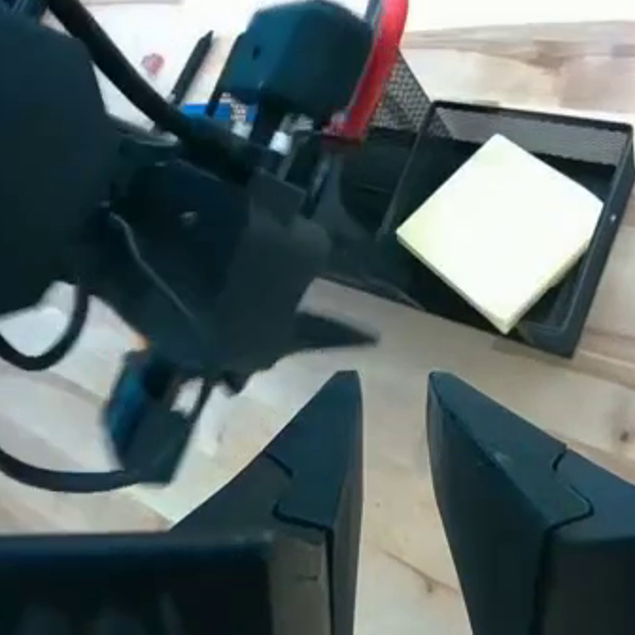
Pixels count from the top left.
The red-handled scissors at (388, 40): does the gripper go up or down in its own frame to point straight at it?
It's up in the gripper's frame.
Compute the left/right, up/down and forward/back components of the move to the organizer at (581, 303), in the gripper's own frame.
It's 4.0 inches to the right, 2.1 inches down and 7.2 inches forward.
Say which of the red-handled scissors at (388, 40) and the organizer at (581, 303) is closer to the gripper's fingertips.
Should be the red-handled scissors.
